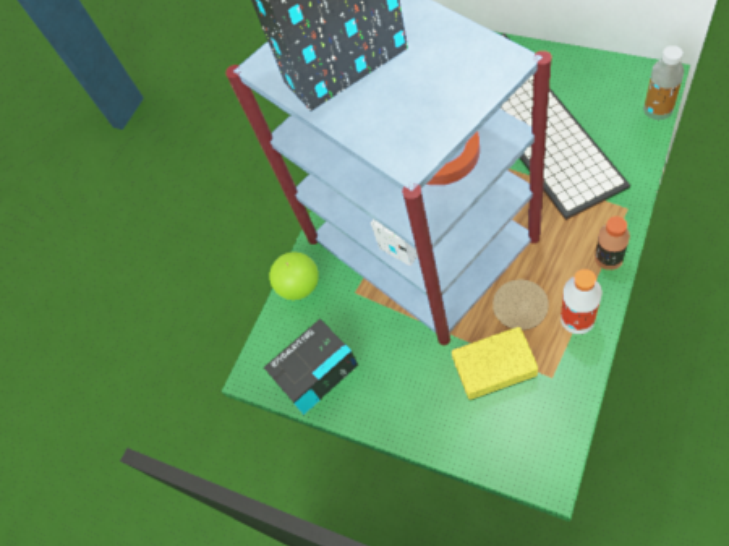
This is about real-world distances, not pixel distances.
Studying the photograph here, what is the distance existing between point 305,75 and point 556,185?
1.945ft

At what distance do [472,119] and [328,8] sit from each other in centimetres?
20.4

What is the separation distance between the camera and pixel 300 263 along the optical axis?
3.996ft

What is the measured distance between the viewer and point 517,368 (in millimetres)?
1100

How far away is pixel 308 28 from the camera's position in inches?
31.05

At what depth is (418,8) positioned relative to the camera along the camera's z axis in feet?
3.07

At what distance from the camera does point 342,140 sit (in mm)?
857

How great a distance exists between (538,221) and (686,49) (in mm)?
486

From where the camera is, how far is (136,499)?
2.04m

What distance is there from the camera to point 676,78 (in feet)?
3.98

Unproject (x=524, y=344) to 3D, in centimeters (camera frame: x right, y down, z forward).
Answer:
(24.6, 10.9, 111.6)

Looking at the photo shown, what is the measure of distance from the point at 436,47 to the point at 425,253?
257mm

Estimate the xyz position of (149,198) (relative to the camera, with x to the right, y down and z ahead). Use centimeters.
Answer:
(-73.4, -25.6, 252.2)

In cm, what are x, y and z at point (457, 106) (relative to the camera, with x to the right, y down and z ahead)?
(11.0, -19.7, 85.0)

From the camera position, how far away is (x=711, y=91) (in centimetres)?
231.6

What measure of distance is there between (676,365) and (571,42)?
97.0cm

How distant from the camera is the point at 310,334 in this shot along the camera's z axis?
1160mm

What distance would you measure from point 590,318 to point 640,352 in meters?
0.97
